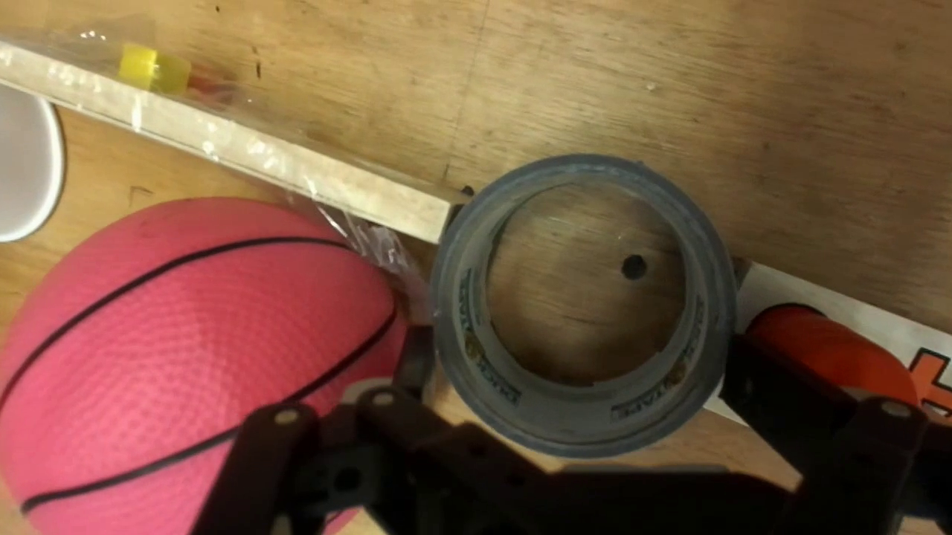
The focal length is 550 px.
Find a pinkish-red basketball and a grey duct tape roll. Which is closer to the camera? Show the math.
Pinkish-red basketball: at (185, 320), depth ~ 13.0 cm
Grey duct tape roll: at (573, 423), depth ~ 17.7 cm
Depths: 13.0 < 17.7
Closer: pinkish-red basketball
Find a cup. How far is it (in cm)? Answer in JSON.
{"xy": [25, 160], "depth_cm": 24.4}
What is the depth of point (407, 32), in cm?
20.8
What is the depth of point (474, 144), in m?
0.209
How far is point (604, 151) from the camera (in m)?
0.198
